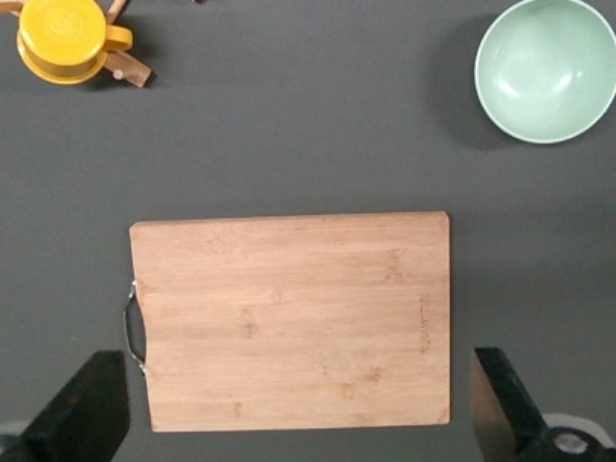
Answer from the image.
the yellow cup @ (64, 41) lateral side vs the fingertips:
left
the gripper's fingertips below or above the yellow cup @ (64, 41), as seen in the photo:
below
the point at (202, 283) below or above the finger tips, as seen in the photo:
above
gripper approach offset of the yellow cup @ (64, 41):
33 cm
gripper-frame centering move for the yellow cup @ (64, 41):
left 22 cm / up 13 cm
